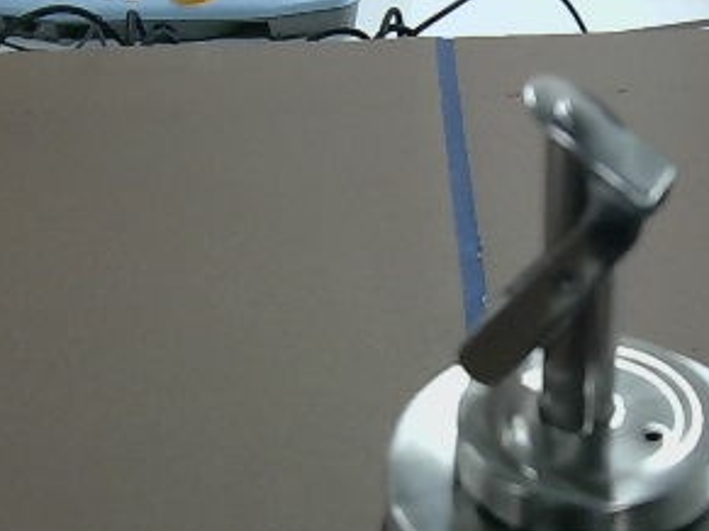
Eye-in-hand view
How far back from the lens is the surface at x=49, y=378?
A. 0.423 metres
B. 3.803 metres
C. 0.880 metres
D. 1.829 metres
A. 0.423 metres
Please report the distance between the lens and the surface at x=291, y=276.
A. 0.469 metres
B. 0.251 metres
A. 0.469 metres
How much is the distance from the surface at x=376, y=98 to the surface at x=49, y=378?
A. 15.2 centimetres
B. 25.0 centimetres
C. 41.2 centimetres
B. 25.0 centimetres
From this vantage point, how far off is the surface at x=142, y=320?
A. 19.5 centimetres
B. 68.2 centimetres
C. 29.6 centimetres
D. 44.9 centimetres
D. 44.9 centimetres
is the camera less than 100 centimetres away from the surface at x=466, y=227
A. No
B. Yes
B. Yes
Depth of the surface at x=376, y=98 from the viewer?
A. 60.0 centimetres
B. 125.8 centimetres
A. 60.0 centimetres
